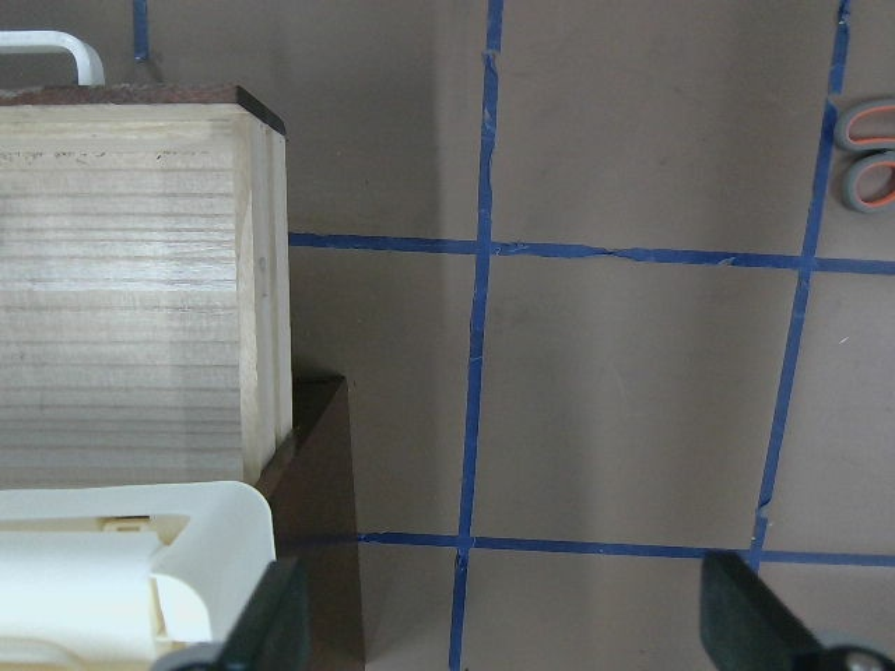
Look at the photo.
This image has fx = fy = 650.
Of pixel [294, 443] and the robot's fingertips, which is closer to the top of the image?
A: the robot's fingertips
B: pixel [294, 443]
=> B
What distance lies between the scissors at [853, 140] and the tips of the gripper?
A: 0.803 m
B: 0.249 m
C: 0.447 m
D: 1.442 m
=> C
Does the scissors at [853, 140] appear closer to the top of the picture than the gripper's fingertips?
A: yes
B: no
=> A
